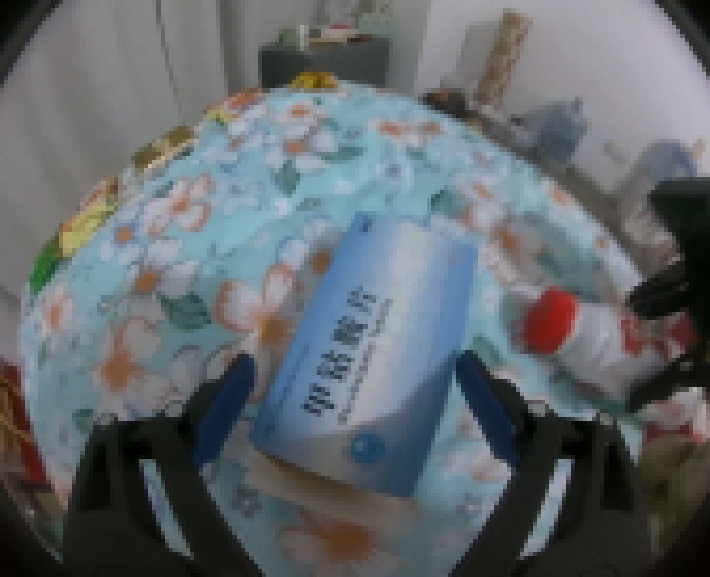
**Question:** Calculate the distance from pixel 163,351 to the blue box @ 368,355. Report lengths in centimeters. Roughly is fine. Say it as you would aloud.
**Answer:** twelve centimetres

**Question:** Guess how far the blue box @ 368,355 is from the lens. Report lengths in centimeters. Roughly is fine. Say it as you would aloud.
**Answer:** eleven centimetres

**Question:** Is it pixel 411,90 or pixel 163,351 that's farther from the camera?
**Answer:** pixel 411,90

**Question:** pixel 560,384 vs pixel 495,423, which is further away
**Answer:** pixel 560,384

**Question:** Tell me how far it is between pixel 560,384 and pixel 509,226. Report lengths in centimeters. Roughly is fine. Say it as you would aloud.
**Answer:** thirteen centimetres

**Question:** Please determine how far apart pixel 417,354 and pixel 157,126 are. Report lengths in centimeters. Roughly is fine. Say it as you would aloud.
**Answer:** one hundred three centimetres

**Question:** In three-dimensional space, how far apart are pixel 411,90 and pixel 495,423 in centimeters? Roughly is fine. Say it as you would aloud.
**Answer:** one hundred sixty centimetres

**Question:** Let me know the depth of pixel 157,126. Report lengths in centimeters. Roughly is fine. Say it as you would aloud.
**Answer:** sixty-two centimetres

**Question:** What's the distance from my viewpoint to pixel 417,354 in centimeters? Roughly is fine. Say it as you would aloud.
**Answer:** twelve centimetres

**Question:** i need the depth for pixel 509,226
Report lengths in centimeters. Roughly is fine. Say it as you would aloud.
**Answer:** twenty centimetres

